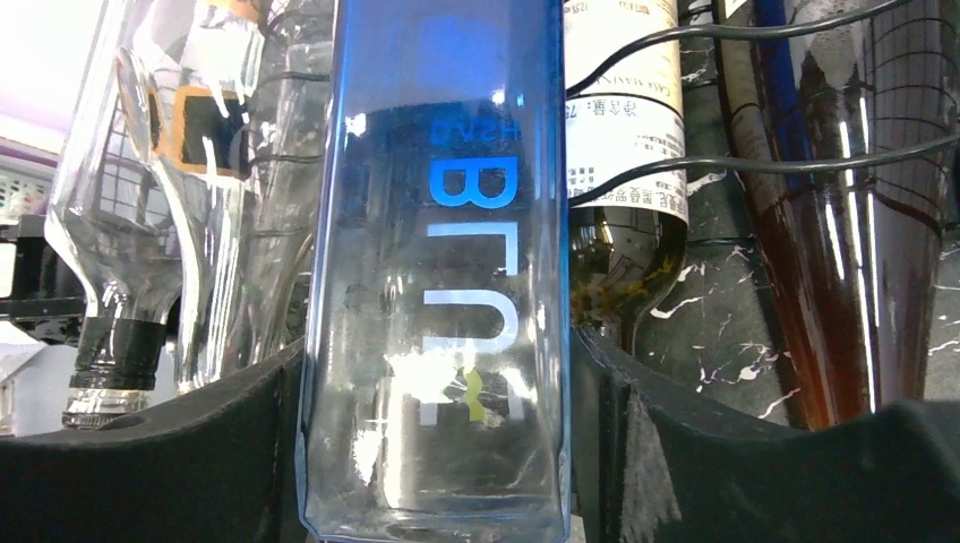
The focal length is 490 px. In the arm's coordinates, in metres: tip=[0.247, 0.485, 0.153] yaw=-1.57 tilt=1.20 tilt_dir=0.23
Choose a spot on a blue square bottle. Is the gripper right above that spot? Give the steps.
Blue square bottle: pixel (436, 226)
Spot straight below the gripper: (455, 334)
Offset right in the image: about 0.020 m, after correcting for the viewing angle (in raw pixels, the point is left of the landing spot)
Offset up in the image: about 0.018 m
Image right, in the arm's axes = (cos(yaw), sin(yaw)) = (cos(-1.57), sin(-1.57)) = (0.001, -1.000)
Image up, in the arm's axes = (-sin(yaw), cos(yaw)) = (1.000, 0.001)
Move = offset right * image right + offset up * image up = 0.020 * (0.001, -1.000) + 0.018 * (1.000, 0.001) = (0.018, -0.020) m
Goal = tip + move = (0.247, 0.485) + (0.018, -0.020) = (0.265, 0.465) m
Length of the move = sqrt(0.018^2 + (-0.020)^2) = 0.027 m
Lined up (within 0.02 m)? 0.027 >= 0.02, so no
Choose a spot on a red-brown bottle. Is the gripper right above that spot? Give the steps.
Red-brown bottle: pixel (845, 282)
Spot straight below the gripper: (455, 334)
Offset right in the image: about 0.108 m
Offset up in the image: about 0.017 m
Image right, in the arm's axes = (cos(yaw), sin(yaw)) = (cos(-1.57), sin(-1.57)) = (0.001, -1.000)
Image up, in the arm's axes = (-sin(yaw), cos(yaw)) = (1.000, 0.001)
Move = offset right * image right + offset up * image up = 0.108 * (0.001, -1.000) + 0.017 * (1.000, 0.001) = (0.017, -0.108) m
Goal = tip + move = (0.247, 0.485) + (0.017, -0.108) = (0.264, 0.377) m
Length of the move = sqrt(0.017^2 + (-0.108)^2) = 0.109 m
Lined up (within 0.02 m)? 0.109 >= 0.02, so no
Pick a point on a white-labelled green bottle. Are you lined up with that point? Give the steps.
White-labelled green bottle: pixel (623, 125)
Spot straight below the gripper: (455, 334)
Offset right in the image: about 0.047 m
Offset up in the image: about 0.083 m
Image right, in the arm's axes = (cos(yaw), sin(yaw)) = (cos(-1.57), sin(-1.57)) = (0.001, -1.000)
Image up, in the arm's axes = (-sin(yaw), cos(yaw)) = (1.000, 0.001)
Move = offset right * image right + offset up * image up = 0.047 * (0.001, -1.000) + 0.083 * (1.000, 0.001) = (0.083, -0.047) m
Goal = tip + move = (0.247, 0.485) + (0.083, -0.047) = (0.330, 0.438) m
Length of the move = sqrt(0.083^2 + (-0.047)^2) = 0.095 m
Lined up (within 0.02 m)? 0.095 >= 0.02, so no
